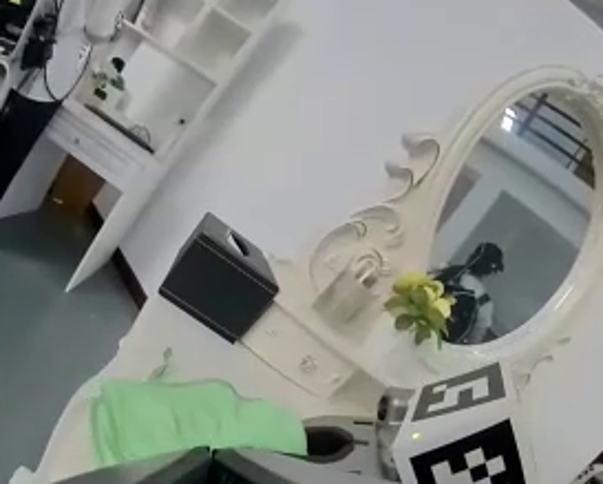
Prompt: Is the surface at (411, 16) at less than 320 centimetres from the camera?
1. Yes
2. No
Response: 1

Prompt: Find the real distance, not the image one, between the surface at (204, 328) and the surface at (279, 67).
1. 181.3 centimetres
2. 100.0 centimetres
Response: 1

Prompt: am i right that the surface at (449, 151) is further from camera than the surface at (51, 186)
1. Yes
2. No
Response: 2

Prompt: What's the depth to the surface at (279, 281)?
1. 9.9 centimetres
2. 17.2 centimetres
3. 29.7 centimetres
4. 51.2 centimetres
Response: 4

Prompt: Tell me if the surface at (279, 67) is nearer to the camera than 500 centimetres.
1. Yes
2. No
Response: 1

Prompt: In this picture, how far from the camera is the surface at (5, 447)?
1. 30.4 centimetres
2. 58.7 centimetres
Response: 2

